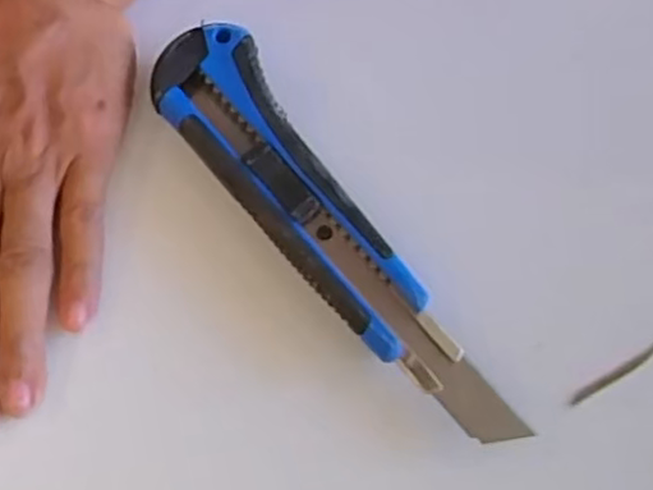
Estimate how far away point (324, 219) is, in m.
0.26
